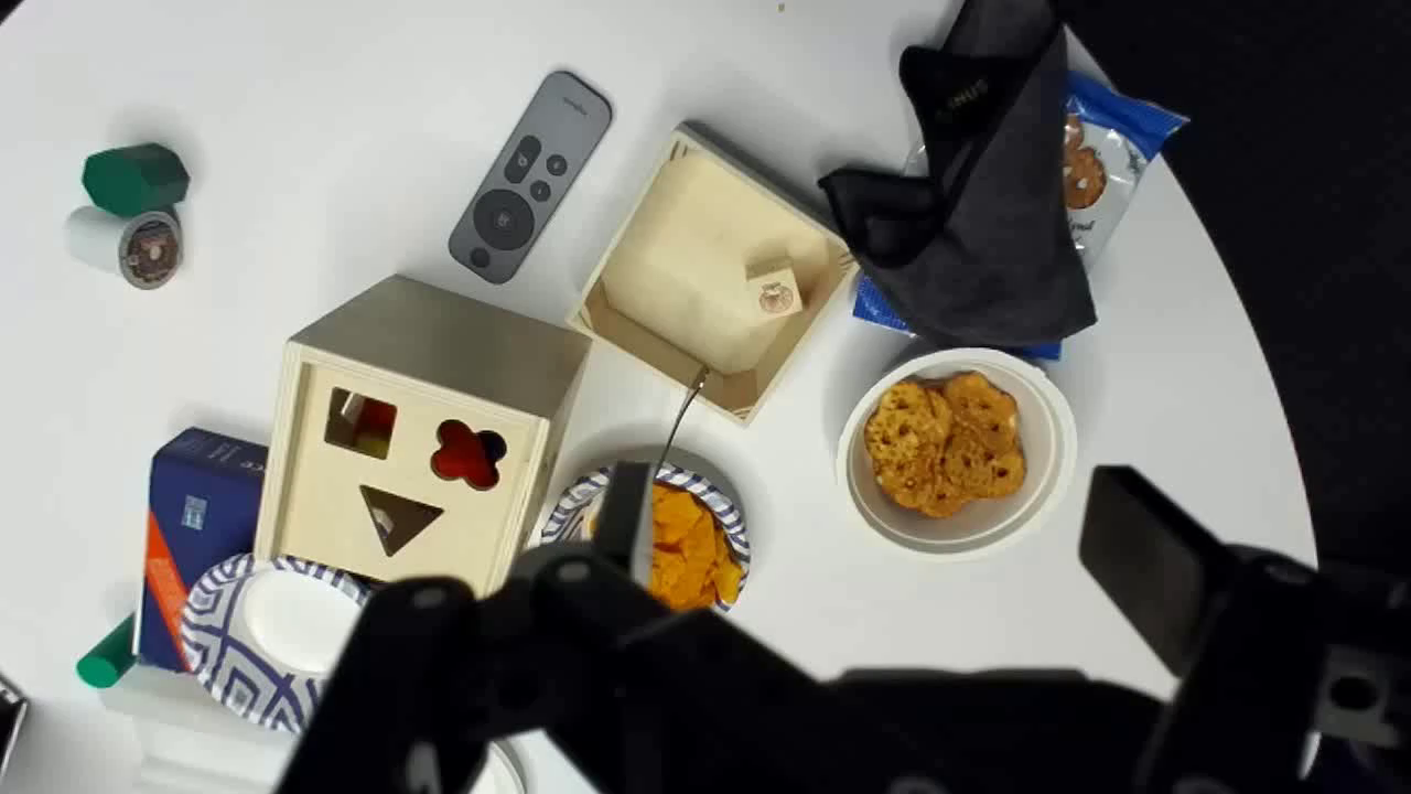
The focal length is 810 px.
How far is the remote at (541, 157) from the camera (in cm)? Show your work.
Physical span ≈ 13.9 cm
Edge pixels: (472, 270), (586, 86)
Span in pixels = √((586 − 472)² + (270 − 86)²) = 216 px
Depth = focal length × physical span / span in pixels = 810 × 13.9 / 216 = 52.1 cm
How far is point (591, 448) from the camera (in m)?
0.59
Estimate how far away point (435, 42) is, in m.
0.48
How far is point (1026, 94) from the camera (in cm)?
42.9
